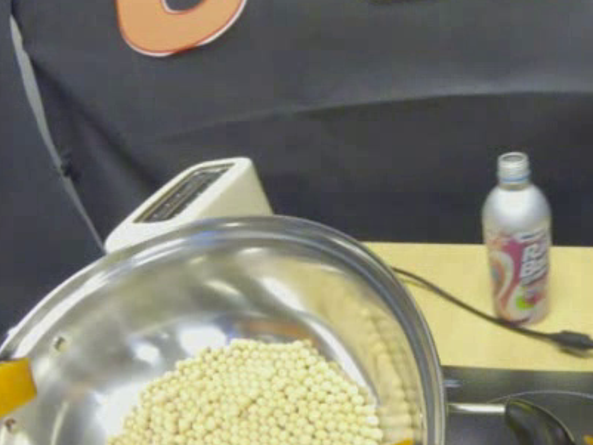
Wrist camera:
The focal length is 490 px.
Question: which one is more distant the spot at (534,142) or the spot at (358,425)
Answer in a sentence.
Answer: Of the spot at (534,142) and the spot at (358,425), the camera is farther from the spot at (534,142).

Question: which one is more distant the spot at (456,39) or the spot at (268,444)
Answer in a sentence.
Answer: Of the spot at (456,39) and the spot at (268,444), the camera is farther from the spot at (456,39).

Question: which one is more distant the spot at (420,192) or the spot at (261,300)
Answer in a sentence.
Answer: Of the spot at (420,192) and the spot at (261,300), the camera is farther from the spot at (420,192).

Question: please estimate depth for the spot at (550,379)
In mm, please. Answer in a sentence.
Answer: The camera sees the spot at (550,379) at a depth of 325mm.

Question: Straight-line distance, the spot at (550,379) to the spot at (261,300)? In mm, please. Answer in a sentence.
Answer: The distance separating the spot at (550,379) and the spot at (261,300) is roughly 248mm.

